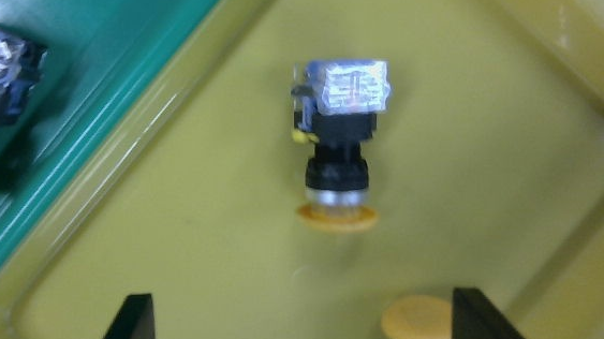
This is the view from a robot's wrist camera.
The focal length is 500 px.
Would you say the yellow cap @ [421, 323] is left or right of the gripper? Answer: right
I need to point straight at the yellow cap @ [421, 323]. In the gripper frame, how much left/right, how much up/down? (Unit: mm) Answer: right 61; down 42
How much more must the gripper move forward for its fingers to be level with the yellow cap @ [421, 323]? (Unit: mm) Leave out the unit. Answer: 65
